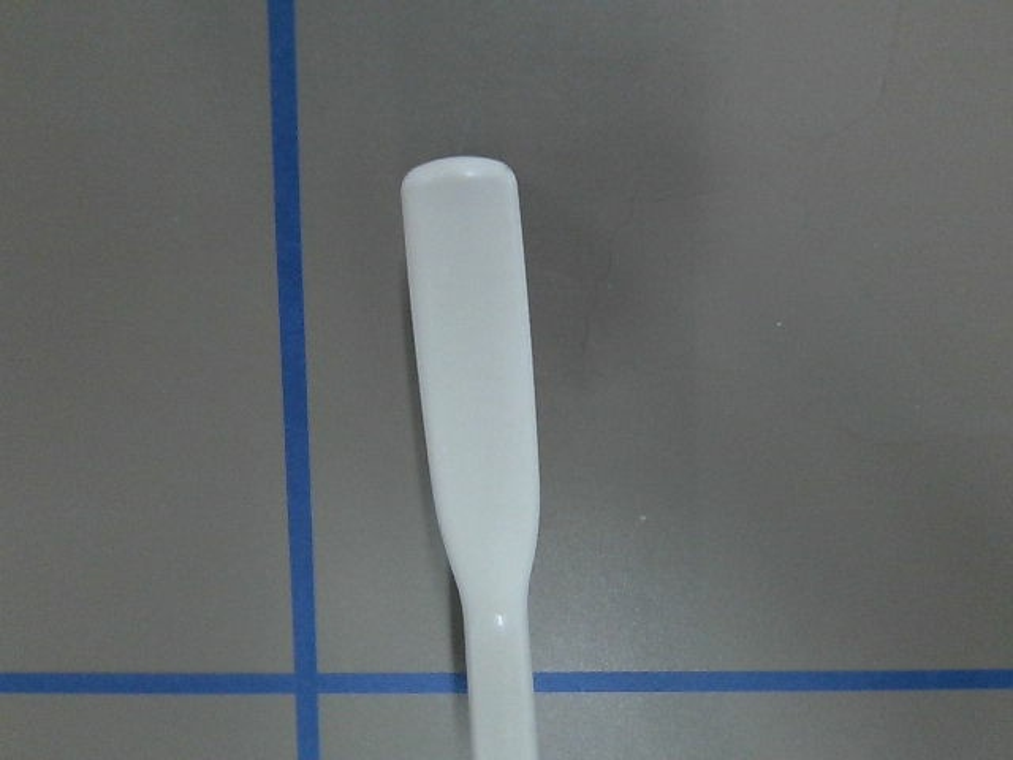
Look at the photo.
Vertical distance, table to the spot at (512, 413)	54 millimeters
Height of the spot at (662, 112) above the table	0 millimeters
